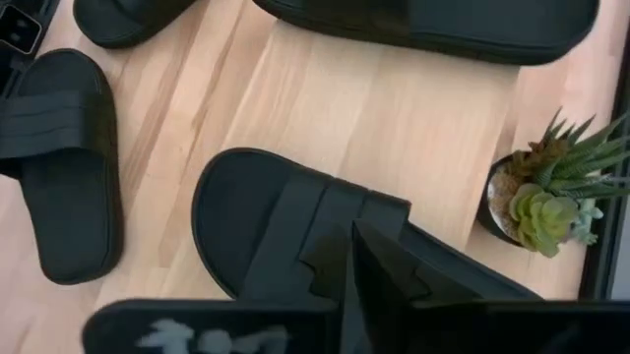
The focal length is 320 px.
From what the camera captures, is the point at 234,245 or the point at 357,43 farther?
the point at 357,43

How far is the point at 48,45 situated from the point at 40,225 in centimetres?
23.9

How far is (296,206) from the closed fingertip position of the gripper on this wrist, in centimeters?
8.4

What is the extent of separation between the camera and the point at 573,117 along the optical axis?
0.398 metres

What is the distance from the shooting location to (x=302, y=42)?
0.253 metres

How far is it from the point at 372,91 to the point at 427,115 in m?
0.046

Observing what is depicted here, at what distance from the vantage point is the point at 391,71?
249 millimetres

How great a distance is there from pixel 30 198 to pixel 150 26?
9.48 inches

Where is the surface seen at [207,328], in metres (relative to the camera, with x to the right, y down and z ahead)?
(-0.012, 0.017, 0.035)

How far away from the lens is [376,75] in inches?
9.80

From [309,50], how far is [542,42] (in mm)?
166

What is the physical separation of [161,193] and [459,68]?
13.71 inches

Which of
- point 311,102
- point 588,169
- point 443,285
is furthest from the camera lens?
point 588,169

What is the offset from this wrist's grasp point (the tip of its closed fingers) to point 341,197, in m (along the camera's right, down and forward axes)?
(0.004, -0.007, 0.078)

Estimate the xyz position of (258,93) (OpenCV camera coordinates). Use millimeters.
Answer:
(-46, -65, 248)

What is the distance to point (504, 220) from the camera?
0.334 metres

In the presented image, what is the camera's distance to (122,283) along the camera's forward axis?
0.372 meters

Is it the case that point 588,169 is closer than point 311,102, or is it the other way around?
point 311,102

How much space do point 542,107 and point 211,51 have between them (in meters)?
0.433

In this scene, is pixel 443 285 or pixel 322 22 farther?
pixel 322 22

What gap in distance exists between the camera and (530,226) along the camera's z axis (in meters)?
0.316

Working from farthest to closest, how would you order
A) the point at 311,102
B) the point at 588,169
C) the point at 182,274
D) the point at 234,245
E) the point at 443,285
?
the point at 182,274 → the point at 588,169 → the point at 311,102 → the point at 234,245 → the point at 443,285

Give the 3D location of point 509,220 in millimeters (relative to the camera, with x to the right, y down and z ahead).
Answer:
(203, 46, 333)

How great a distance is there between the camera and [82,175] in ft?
1.153

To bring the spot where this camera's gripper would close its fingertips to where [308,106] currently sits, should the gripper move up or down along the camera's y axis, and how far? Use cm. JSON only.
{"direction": "up", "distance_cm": 7.3}

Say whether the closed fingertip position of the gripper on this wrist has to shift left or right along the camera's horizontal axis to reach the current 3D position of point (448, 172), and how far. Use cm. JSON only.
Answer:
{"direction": "right", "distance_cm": 8.8}

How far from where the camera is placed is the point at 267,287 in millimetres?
183
